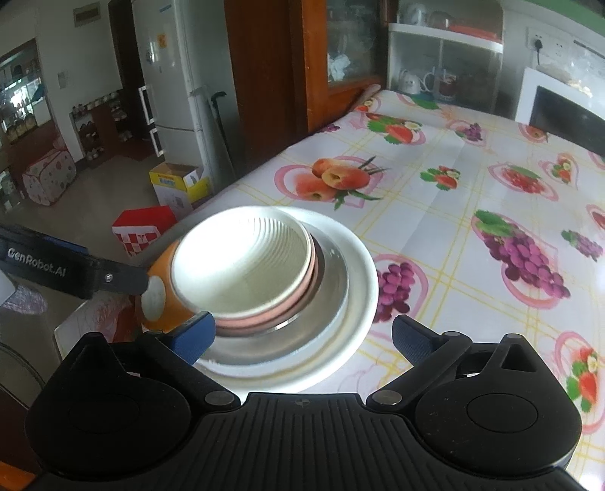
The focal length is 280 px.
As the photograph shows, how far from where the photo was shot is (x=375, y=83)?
2.628 feet

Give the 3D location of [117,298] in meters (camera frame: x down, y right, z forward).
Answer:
(0.057, -0.221, 0.283)

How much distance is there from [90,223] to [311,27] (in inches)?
82.20

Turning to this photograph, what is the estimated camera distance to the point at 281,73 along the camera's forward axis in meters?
0.578

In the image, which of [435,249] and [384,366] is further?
[435,249]

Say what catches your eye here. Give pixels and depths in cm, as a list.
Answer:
- shiny metal dish (332, 279): 23.7 cm
- tilted orange bowl (162, 302): 18.7 cm
- white plate (363, 272): 25.4 cm
- pink bowl (264, 318): 18.4 cm

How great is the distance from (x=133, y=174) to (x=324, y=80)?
2300 mm

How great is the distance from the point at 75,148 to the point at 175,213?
246.4 cm

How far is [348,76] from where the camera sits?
0.748 meters

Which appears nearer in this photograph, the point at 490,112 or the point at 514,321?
the point at 514,321

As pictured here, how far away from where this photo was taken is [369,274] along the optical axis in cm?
24.9

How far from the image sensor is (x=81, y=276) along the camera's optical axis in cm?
10.9

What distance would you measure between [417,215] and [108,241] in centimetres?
185.7

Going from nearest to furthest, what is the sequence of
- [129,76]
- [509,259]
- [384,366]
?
[384,366]
[509,259]
[129,76]

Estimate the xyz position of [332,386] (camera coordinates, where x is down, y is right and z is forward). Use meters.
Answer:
(0.112, 0.023, 0.214)

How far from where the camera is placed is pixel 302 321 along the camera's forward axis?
209mm

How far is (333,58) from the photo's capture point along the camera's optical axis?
670 millimetres

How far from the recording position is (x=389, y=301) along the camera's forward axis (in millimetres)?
272
